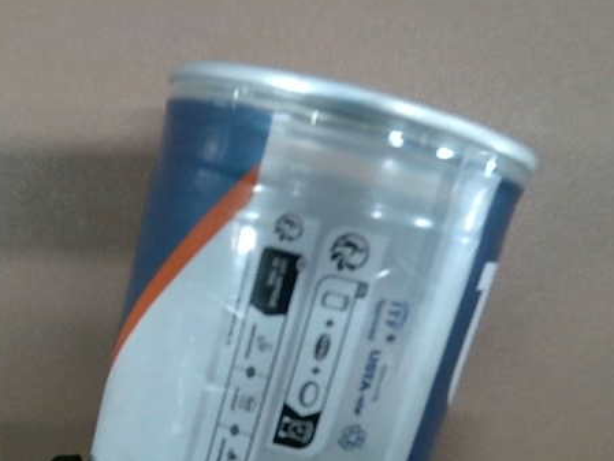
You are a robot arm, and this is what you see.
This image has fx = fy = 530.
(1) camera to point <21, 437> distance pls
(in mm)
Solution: about 152 mm
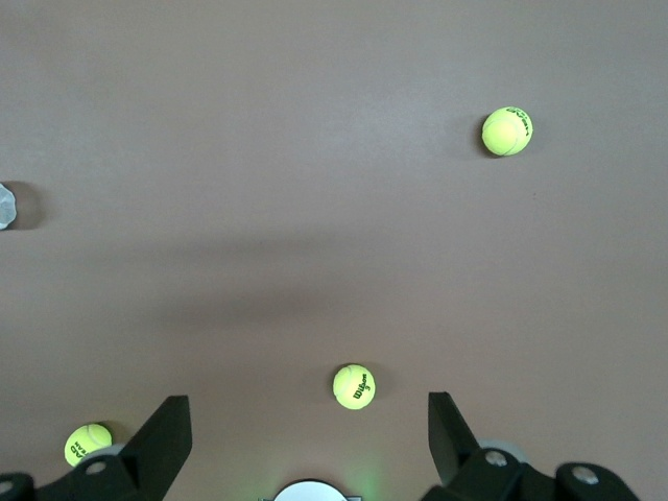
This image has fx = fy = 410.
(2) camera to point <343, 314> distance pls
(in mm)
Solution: about 666 mm
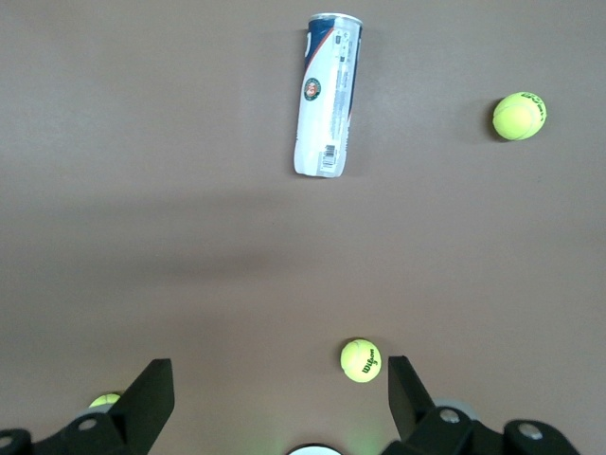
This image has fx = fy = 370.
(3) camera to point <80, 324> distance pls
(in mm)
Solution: about 647 mm
